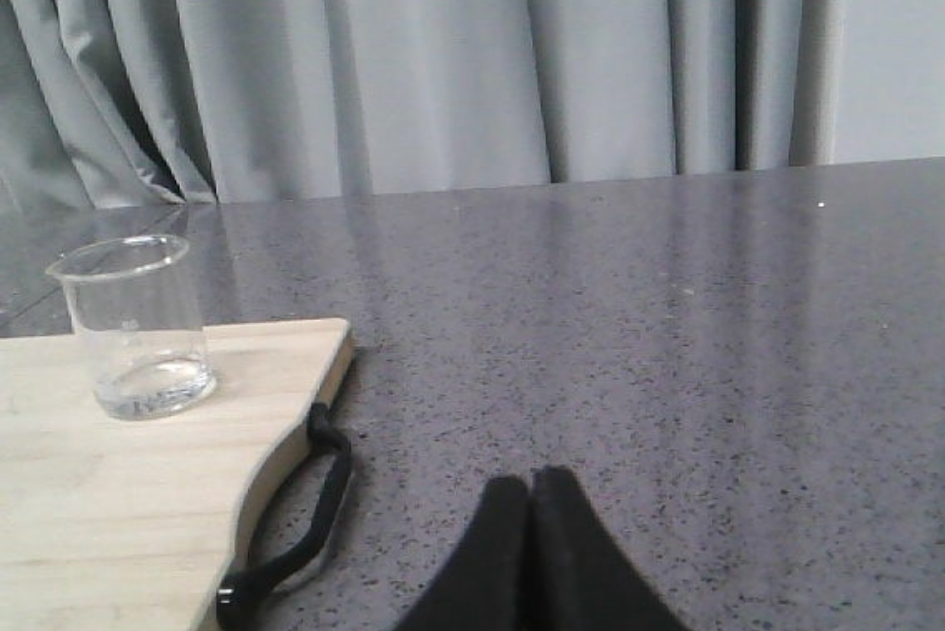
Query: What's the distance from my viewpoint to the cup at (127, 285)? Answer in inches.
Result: The cup at (127, 285) lies at roughly 12 in from the camera.
